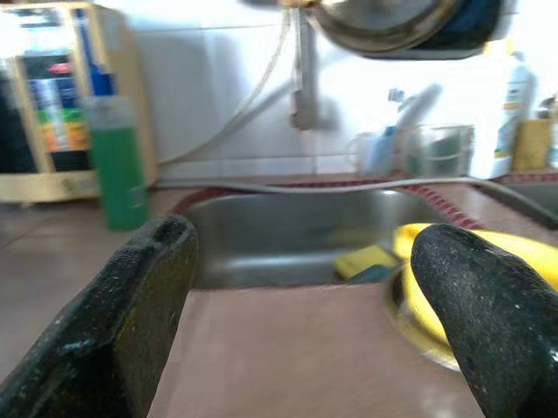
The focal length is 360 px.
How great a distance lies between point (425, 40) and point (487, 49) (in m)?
0.107

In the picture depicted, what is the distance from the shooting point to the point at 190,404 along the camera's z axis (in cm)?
20.8

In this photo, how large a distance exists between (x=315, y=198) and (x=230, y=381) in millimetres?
425

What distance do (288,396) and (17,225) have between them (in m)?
0.476

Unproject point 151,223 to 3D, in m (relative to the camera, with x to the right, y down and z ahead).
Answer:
(-0.034, 0.004, 0.092)

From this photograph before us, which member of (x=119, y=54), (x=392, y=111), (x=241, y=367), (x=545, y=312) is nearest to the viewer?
(x=545, y=312)

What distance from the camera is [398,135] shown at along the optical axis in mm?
614

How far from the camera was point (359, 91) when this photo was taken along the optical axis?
0.651m

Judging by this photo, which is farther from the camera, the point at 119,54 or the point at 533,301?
the point at 119,54

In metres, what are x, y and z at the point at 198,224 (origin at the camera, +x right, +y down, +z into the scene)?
(-0.138, 0.029, 0.578)

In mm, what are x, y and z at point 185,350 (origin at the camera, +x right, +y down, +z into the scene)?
(-69, 103, 251)

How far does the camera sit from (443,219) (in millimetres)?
499

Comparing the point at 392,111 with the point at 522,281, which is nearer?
the point at 522,281

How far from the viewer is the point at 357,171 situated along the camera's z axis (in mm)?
668

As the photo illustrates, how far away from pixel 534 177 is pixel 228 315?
62.6 centimetres

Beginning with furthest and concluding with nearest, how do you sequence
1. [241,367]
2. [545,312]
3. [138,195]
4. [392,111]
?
[392,111] → [138,195] → [241,367] → [545,312]

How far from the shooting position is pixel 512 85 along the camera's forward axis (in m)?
0.567

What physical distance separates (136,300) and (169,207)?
1.639 feet

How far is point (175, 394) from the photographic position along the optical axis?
215mm

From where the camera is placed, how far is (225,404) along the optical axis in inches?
8.17

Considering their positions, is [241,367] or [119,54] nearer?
[241,367]

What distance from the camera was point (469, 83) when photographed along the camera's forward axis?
0.608m

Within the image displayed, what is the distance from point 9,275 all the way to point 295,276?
40.3cm
